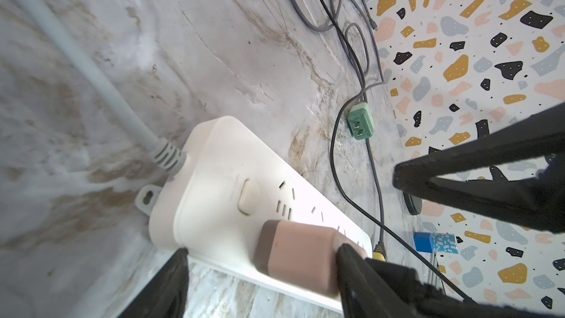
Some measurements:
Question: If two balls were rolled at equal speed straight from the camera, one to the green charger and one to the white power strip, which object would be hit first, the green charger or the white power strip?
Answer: The white power strip

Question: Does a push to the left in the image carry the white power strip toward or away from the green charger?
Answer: Away from

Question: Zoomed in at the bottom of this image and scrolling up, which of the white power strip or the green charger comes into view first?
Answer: The white power strip

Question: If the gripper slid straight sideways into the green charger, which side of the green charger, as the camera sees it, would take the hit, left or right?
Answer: Left

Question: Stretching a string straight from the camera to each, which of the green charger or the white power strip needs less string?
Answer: The white power strip

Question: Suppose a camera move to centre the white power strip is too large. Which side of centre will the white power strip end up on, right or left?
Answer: Right

